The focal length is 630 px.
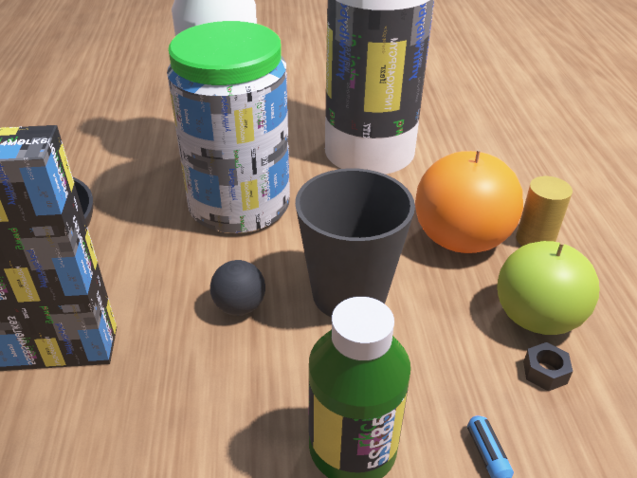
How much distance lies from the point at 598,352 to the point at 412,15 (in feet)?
0.934

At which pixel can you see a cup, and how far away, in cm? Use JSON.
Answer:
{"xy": [353, 216], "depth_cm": 46.8}

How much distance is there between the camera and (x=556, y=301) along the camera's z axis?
0.411 meters

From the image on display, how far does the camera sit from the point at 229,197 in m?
0.497

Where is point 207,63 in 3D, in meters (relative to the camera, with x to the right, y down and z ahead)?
(-0.077, -0.121, 0.433)

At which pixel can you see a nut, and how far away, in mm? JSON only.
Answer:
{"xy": [550, 358], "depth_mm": 426}

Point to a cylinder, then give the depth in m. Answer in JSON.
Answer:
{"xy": [543, 210], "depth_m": 0.490}

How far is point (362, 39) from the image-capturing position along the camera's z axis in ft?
1.680

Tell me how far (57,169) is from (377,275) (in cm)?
20.9

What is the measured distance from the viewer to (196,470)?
36.6 cm

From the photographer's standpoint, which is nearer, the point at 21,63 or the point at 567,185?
the point at 567,185

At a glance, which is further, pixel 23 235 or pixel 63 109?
pixel 63 109

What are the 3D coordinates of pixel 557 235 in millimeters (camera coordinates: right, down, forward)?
(190, -3, 514)

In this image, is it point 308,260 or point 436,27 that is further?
point 436,27

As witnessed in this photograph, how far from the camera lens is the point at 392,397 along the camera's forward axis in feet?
1.034

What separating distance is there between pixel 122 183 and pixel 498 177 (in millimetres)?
333

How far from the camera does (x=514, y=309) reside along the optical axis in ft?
1.408

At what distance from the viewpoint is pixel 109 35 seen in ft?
2.756

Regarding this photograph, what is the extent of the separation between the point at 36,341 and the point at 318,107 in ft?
1.318

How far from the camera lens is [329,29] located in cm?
53.5
